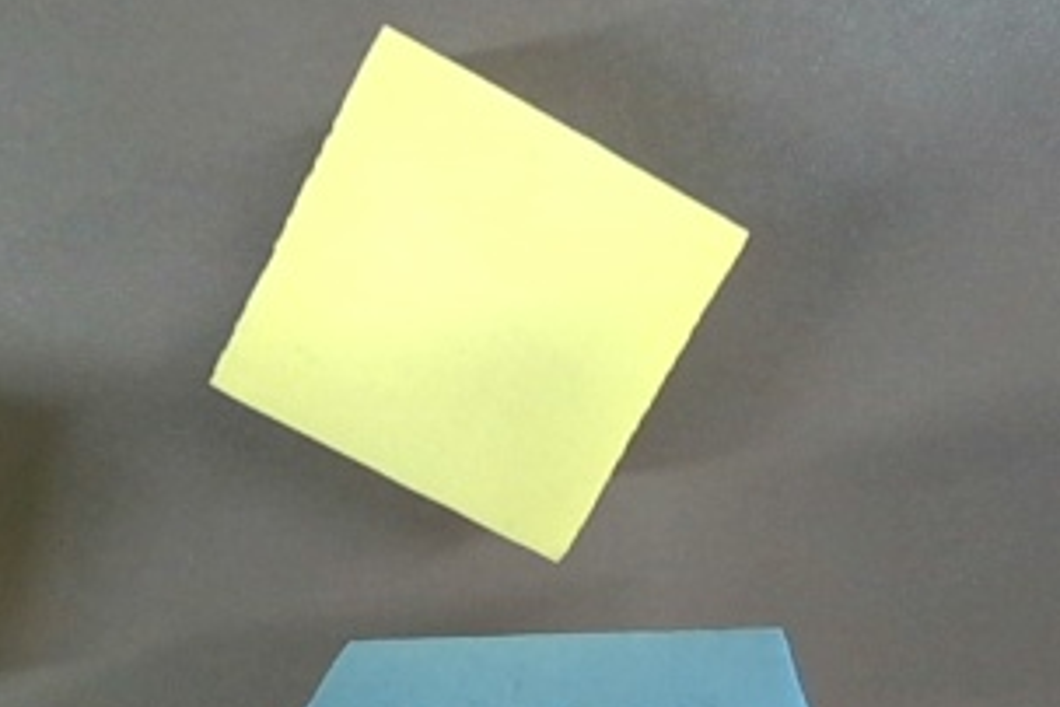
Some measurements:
- Could you tell me whether the yellow block at 477,302 would fit into a gap 100 millimeters wide? True or false?
- True
- Please tell me the depth of the yellow block at 477,302 as seen from the camera. I need it in millimeters.
- 204 millimeters
